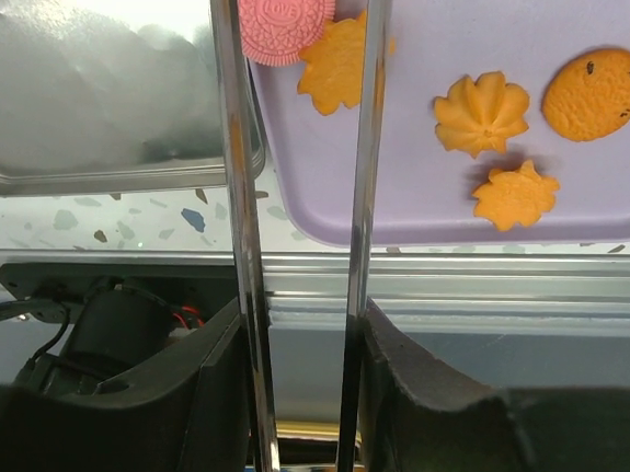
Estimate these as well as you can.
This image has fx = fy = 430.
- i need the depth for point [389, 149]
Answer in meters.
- roughly 0.217 m
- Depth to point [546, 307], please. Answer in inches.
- roughly 11.9 in
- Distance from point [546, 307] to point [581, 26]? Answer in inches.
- roughly 8.0 in
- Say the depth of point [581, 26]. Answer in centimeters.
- roughly 16.5 cm
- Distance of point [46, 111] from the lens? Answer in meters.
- roughly 0.222 m
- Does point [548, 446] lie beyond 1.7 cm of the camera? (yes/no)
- yes
